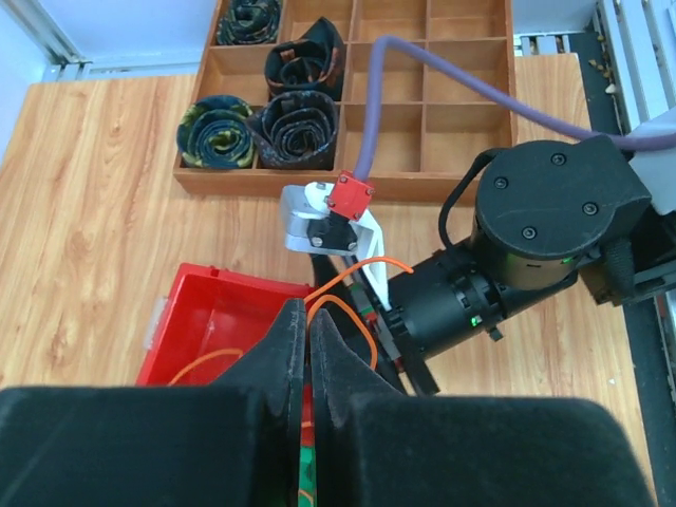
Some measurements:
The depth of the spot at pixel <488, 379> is 41.5 cm.
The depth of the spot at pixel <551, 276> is 22.1 cm.
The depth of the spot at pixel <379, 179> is 44.9 cm.
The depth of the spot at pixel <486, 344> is 42.7 cm.
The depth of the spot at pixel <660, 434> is 39.1 cm.
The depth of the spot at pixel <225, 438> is 3.2 cm.
